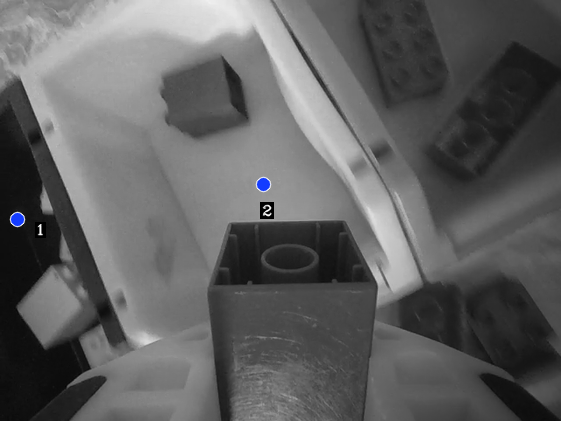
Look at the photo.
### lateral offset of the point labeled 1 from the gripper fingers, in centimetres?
Left: 20.3cm.

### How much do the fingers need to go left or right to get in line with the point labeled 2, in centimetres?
Left: 1.6cm.

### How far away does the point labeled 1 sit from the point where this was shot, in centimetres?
25.4cm.

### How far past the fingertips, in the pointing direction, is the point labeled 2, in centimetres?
13.1cm.

